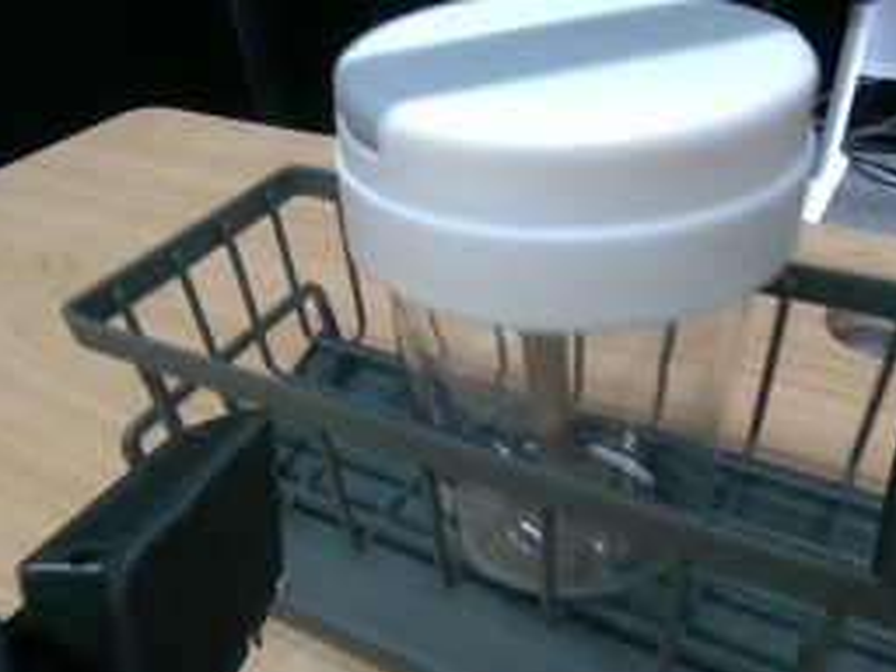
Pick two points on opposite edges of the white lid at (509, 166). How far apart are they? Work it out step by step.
Physical size ≈ 7.5 cm
Opposite edges: (337, 166), (810, 166)
Apparent size = 810 - 337 = 473 px
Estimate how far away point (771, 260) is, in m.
0.122
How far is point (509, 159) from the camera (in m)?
0.103
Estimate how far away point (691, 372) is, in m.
0.133
